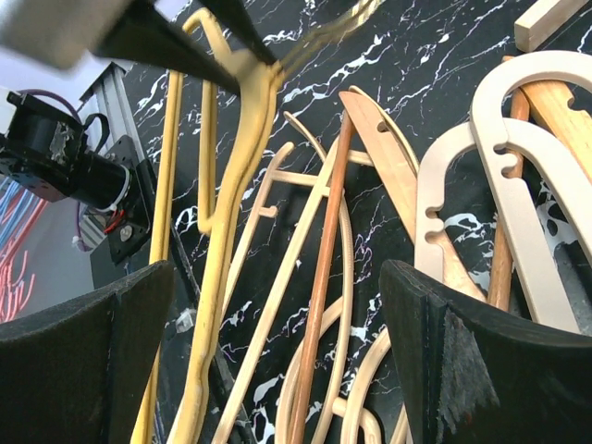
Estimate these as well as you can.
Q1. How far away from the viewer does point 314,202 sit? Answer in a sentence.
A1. It's about 26.7 centimetres away.

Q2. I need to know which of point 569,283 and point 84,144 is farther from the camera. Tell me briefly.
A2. Point 84,144, I'd say.

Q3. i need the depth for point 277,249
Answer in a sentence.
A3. I'd estimate 30.8 centimetres.

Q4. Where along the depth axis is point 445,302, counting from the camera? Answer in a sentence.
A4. Its depth is about 9.5 centimetres.

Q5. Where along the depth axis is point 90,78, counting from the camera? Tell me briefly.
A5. Roughly 64.8 centimetres.

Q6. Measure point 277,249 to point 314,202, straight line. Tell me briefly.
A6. Roughly 6.3 centimetres.

